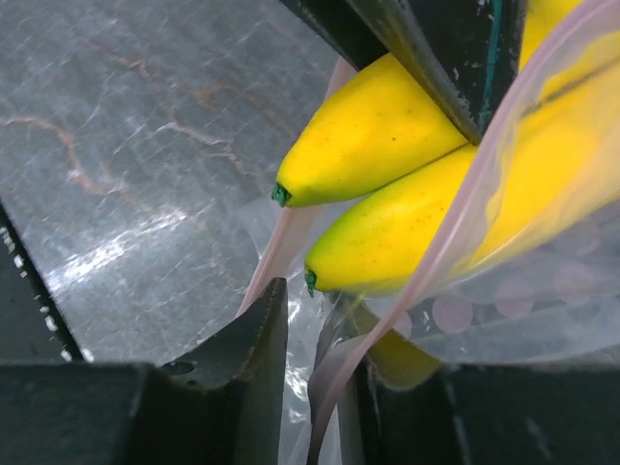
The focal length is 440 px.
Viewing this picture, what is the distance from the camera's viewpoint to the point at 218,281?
26.1 cm

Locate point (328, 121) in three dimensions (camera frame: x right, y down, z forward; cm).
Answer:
(0.5, -2.9, 11.4)

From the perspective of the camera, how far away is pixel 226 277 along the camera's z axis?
0.262m

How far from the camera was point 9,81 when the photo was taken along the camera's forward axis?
0.270m

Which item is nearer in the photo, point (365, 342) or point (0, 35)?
point (365, 342)

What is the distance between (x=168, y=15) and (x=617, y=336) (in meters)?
0.364

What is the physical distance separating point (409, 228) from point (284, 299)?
1.82 inches

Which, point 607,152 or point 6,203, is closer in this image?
point 607,152

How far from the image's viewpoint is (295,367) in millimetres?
254

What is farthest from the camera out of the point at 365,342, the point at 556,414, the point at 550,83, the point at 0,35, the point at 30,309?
the point at 0,35

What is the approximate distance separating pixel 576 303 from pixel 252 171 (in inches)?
8.89

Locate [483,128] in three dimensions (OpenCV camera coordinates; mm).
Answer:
(43, -26, 107)

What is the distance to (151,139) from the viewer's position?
0.894 ft

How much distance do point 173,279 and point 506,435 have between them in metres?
0.247

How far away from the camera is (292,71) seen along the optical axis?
11.47 inches

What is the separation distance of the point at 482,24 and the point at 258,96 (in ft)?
0.684

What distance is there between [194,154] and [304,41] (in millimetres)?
108

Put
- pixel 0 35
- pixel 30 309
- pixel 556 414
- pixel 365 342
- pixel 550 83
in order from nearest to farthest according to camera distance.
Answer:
pixel 556 414, pixel 365 342, pixel 550 83, pixel 30 309, pixel 0 35

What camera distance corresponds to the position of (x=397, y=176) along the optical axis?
4.57 inches

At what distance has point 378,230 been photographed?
11.4 cm

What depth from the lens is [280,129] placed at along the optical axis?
283 mm

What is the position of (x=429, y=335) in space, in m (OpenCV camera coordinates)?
(0.074, 0.064, 0.267)

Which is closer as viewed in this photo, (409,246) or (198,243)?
(409,246)
